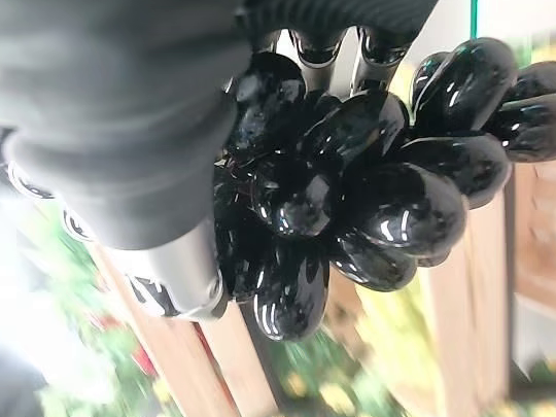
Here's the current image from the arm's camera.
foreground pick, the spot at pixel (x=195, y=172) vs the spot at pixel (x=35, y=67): The spot at pixel (x=35, y=67)
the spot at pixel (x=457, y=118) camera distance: 10.4 centimeters
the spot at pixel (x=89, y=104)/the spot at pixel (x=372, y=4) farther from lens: The spot at pixel (x=372, y=4)
